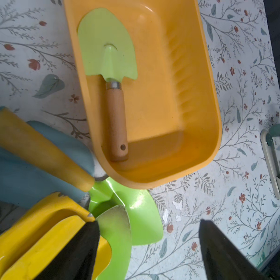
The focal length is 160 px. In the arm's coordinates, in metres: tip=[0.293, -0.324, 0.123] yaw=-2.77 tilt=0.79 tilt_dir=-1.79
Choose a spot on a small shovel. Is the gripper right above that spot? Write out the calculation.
Small shovel: pixel (114, 97)
Where the gripper would land: (104, 199)
Gap right in the picture ≈ 0.002 m
Gap up in the picture ≈ 0.108 m
Picture right, in the arm's axes = (cos(yaw), sin(yaw)) = (cos(-2.77), sin(-2.77)) = (-0.932, -0.363)
Picture up, in the arm's axes = (-sin(yaw), cos(yaw)) = (0.363, -0.932)
Move = gap right * picture right + gap up * picture up = 0.002 * (-0.932, -0.363) + 0.108 * (0.363, -0.932) = (0.037, -0.101) m
New position = tip + move = (0.293, -0.324) + (0.037, -0.101) = (0.330, -0.425) m
Distance to move = sqrt(0.037^2 + (-0.101)^2) = 0.108 m
Lined up (within 0.02 m)? 0.108 >= 0.02, so no
